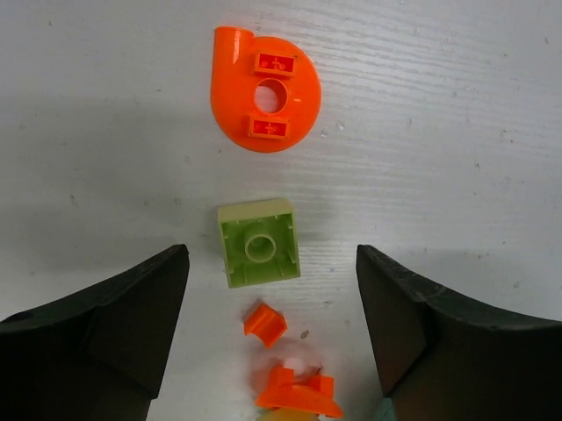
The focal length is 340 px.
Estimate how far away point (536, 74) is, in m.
0.16
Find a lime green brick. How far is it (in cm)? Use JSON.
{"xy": [258, 230], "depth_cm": 14.3}
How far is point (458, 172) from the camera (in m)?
0.17
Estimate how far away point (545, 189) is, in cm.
18.4
